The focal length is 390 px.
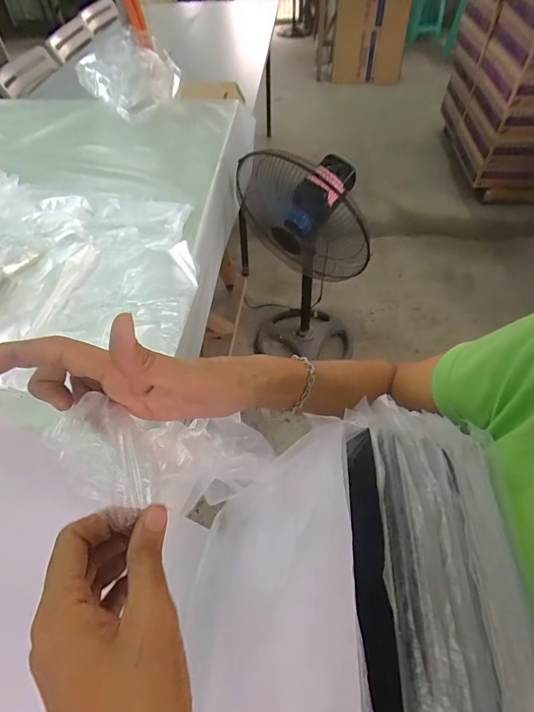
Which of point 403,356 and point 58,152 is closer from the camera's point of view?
point 58,152

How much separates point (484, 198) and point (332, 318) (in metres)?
0.96

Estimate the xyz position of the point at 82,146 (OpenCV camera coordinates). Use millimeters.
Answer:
(-427, -484, 897)

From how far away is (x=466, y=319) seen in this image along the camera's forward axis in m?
1.56

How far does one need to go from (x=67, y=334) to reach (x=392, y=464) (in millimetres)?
490

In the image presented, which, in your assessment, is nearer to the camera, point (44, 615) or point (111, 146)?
point (44, 615)

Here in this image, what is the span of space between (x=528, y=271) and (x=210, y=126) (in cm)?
143.8

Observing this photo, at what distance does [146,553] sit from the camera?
0.685 ft

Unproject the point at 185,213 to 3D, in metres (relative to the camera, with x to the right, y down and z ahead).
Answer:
(-0.154, -0.268, 0.732)

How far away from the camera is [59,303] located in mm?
607

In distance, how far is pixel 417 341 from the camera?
151.9cm

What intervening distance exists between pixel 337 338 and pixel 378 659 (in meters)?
1.29

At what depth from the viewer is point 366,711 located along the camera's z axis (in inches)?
7.29

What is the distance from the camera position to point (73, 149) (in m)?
0.89

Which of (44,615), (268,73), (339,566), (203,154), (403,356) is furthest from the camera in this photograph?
(268,73)

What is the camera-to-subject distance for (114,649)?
169mm

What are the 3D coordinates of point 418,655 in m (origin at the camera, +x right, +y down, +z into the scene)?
(0.080, 0.158, 0.204)

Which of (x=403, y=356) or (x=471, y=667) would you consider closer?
(x=471, y=667)

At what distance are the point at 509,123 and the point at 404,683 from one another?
77.02 inches

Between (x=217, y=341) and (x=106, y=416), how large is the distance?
1.08m

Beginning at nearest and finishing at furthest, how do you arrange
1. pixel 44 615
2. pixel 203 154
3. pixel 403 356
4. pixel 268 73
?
1. pixel 44 615
2. pixel 203 154
3. pixel 403 356
4. pixel 268 73

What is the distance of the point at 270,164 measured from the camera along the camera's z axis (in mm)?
823

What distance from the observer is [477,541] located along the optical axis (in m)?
0.24
